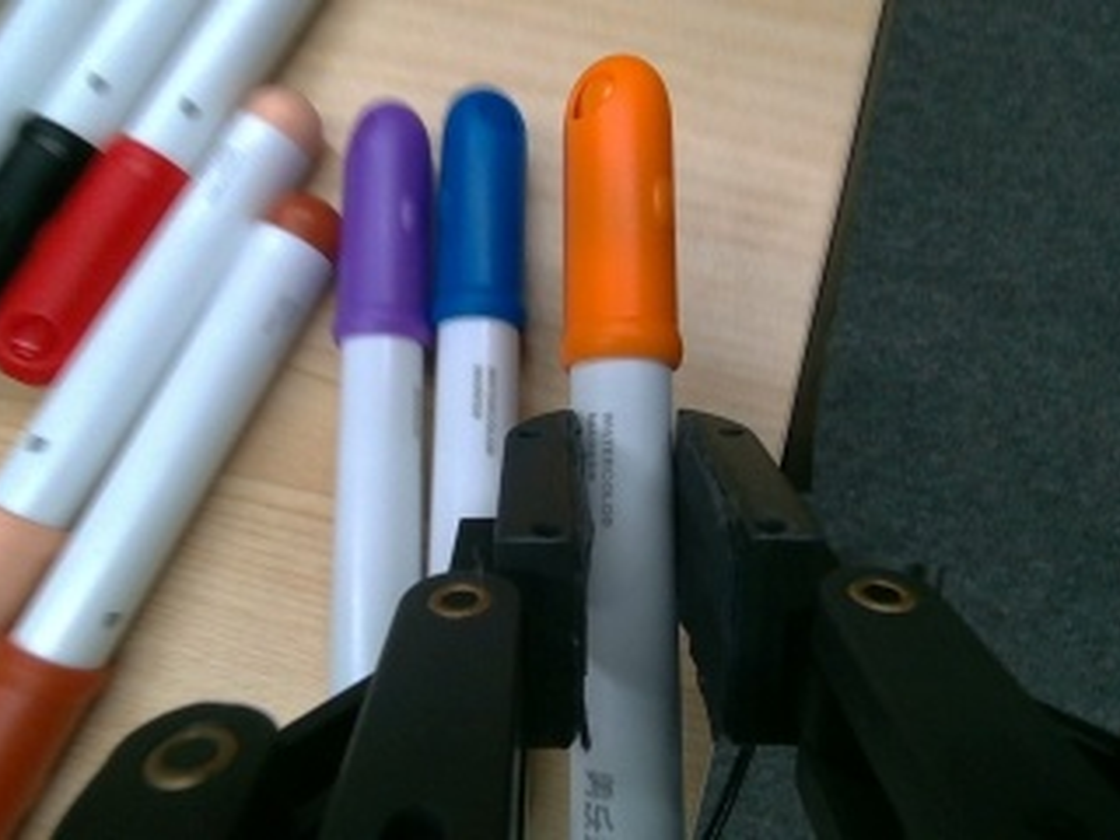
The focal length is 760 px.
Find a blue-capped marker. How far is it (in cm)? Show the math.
Pixel: (481, 194)
Opposite edges: (440, 330), (521, 332)
Span in pixels = sqrt((521 - 440)^2 + (332 - 330)^2) = 81 px
Physical span: about 1.4 cm
Distance = focal length * physical span / span in pixels = 760 * 1.4 / 81 = 13.1 cm
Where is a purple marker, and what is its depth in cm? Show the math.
Pixel: (383, 327)
Opposite edges: (341, 396), (422, 398)
Span in pixels = sqrt((422 - 341)^2 + (398 - 396)^2) = 81 px
Physical span: about 1.4 cm
Distance = focal length * physical span / span in pixels = 760 * 1.4 / 81 = 13.1 cm
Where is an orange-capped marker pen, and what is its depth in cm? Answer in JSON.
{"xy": [617, 341], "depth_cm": 9.5}
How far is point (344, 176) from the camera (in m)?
0.139
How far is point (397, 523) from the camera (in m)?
0.127
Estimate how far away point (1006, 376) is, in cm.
80.9
